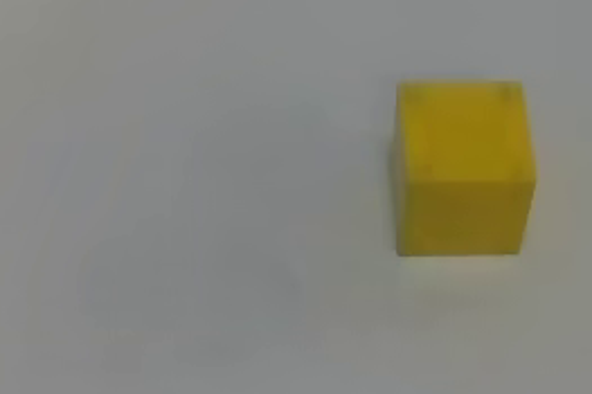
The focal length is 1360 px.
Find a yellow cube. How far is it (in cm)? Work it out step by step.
Position in the image: (464, 169)
Opposite edges: (464, 82), (464, 253)
Apparent size = 253 − 82 = 171 px
True size ≈ 5.4 cm
Distance from the camera = focal length × true size ÷ apparent size = 1360 × 5.4 ÷ 171 = 42.9 cm
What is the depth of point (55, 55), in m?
0.483
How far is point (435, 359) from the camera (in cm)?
41.9
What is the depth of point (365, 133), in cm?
47.2
